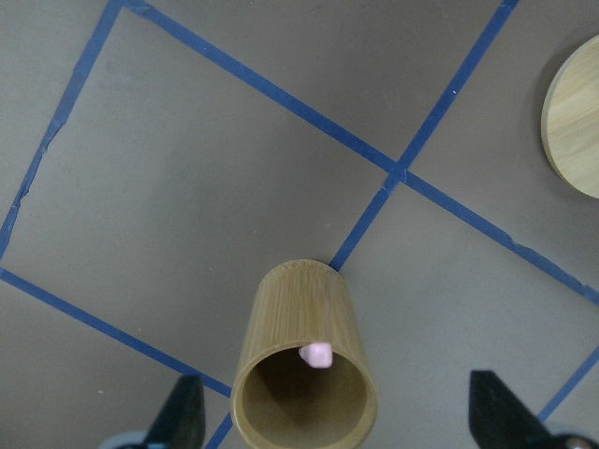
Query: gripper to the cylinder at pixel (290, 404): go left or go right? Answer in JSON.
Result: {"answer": "left"}
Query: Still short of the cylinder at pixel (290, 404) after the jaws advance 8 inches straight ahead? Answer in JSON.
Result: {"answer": false}
